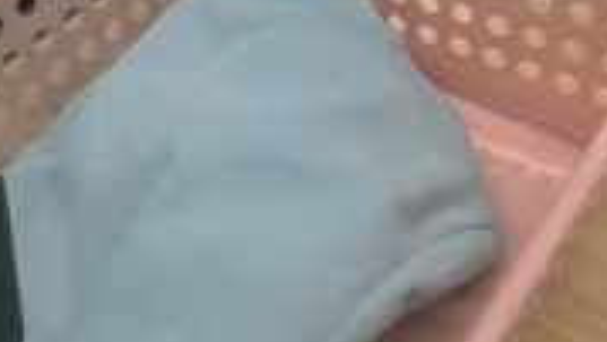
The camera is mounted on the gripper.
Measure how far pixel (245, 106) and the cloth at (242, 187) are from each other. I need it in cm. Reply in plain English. Pixel (245, 106) and the cloth at (242, 187) sit about 3.5 cm from each other.
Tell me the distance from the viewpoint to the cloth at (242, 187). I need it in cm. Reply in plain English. The distance from the camera to the cloth at (242, 187) is 21.3 cm.
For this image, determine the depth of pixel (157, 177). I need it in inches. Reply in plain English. In camera coordinates, pixel (157, 177) has a depth of 8.6 in.
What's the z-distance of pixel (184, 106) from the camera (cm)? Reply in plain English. Seen from the camera, pixel (184, 106) lies at a depth of 24.2 cm.
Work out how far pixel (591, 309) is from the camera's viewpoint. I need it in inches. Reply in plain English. Pixel (591, 309) appears at a camera distance of 9.3 in.
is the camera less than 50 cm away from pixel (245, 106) yep
